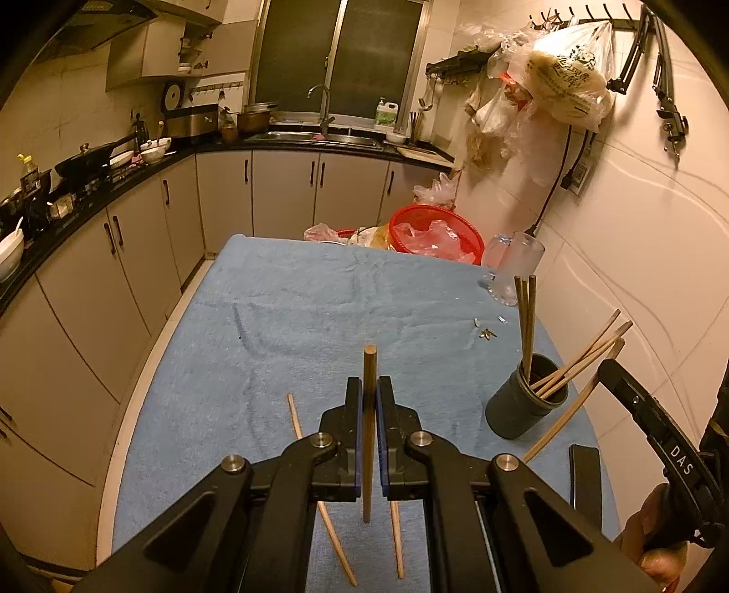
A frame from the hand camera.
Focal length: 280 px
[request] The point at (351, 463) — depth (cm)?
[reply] Its depth is about 7.4 cm.
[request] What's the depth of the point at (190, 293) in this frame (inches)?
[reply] Roughly 55.4 in.
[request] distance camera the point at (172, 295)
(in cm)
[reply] Close to 125.5 cm.
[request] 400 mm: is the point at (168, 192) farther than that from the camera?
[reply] yes
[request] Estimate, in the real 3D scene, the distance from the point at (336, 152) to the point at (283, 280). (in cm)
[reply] approx 109.2 cm
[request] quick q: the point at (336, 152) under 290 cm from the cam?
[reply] yes
